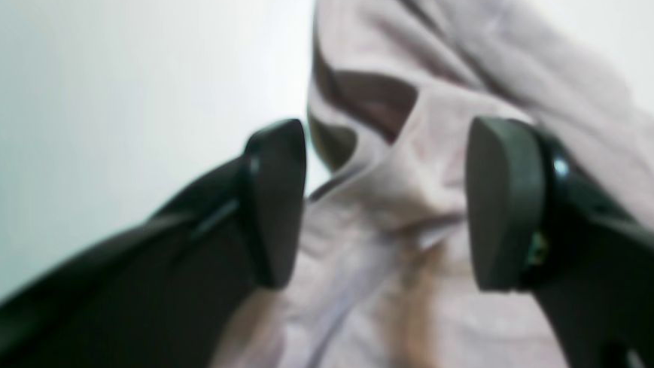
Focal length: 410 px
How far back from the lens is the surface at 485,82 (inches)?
7.1 in.
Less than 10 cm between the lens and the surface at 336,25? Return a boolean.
False
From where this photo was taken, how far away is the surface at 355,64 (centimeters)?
17.6 cm.
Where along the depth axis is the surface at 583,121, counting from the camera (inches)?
7.0 in.
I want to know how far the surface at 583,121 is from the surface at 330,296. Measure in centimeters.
14.1 cm.
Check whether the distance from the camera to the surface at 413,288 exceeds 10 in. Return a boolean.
False
